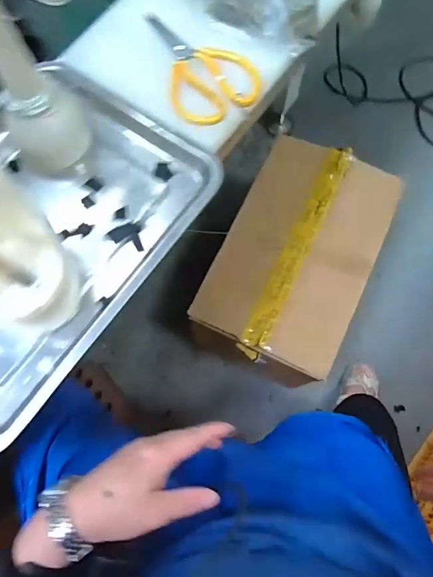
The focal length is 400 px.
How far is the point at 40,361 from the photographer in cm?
40.6

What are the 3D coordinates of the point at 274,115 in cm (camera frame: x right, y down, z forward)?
(19.3, -58.1, 138.8)

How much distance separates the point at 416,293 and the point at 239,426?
82.3cm

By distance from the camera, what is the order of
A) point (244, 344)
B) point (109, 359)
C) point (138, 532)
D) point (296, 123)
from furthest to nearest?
point (296, 123) → point (109, 359) → point (244, 344) → point (138, 532)

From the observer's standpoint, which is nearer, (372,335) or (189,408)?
(189,408)

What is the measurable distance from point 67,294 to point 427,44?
1.631 m

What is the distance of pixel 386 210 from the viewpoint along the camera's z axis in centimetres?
90.5

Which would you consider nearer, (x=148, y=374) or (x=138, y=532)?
(x=138, y=532)

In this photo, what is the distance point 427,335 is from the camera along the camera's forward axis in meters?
1.458

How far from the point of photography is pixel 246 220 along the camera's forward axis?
977 millimetres

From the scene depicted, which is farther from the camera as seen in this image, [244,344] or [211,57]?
[244,344]

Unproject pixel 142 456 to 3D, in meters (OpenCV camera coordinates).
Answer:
(-0.058, 0.133, 0.311)

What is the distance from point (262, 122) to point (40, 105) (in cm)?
110.6

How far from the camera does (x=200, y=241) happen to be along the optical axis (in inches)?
46.01

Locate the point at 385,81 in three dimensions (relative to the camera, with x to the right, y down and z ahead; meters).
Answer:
(0.606, -0.745, 1.517)

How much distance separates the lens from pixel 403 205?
1.507 meters

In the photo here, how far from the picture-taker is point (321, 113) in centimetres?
140.9

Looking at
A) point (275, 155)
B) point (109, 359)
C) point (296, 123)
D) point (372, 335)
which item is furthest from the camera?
point (372, 335)

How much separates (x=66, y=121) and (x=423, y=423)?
4.848 ft

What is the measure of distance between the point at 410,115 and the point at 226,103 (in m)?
1.185

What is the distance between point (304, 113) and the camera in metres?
1.409

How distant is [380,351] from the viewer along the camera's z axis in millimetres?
1556

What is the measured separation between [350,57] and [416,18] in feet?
0.740
